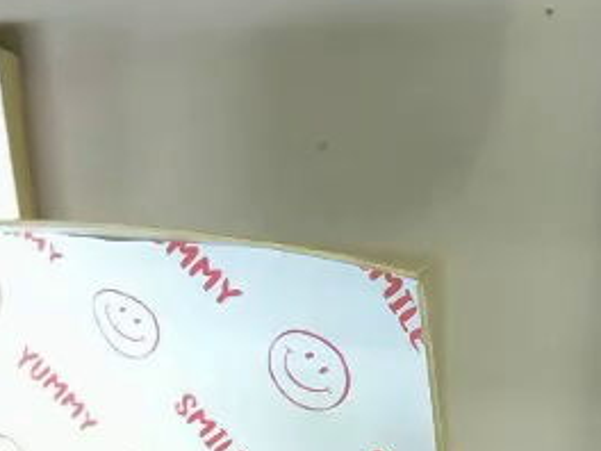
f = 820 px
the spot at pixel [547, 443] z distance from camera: 33.9 cm
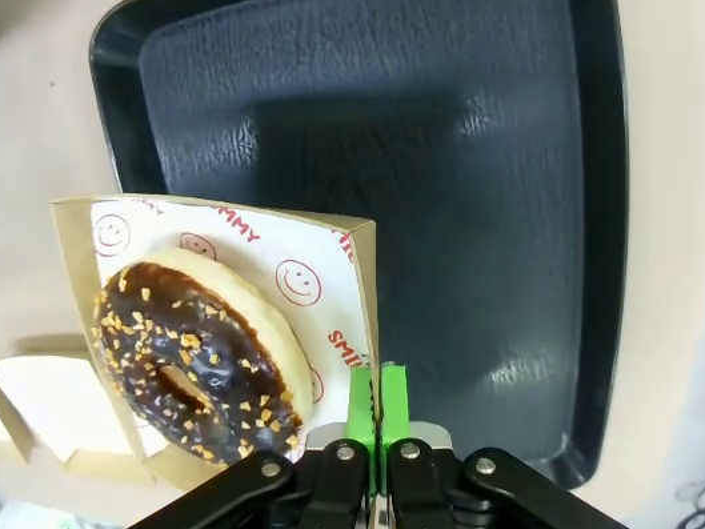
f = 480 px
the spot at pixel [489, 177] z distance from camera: 26.2 cm
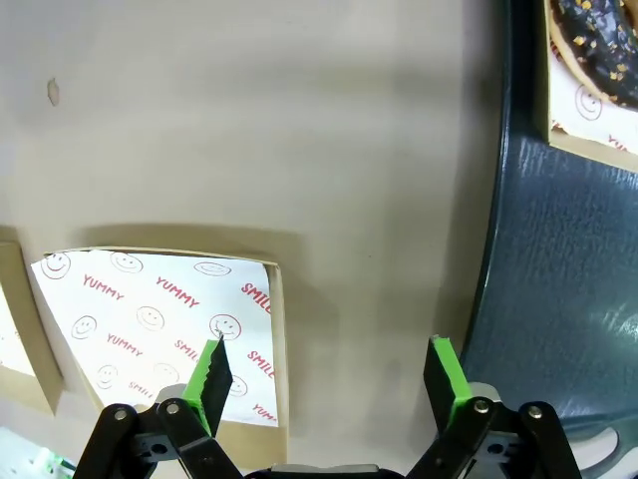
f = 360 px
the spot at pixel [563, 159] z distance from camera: 14.2 cm
